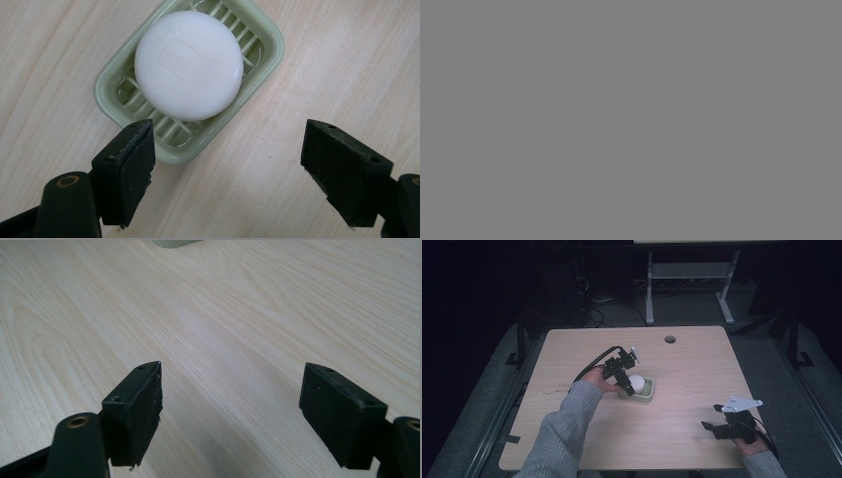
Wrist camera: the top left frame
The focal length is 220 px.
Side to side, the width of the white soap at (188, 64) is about 6.4 cm.
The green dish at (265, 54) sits 15.5 cm from the camera.
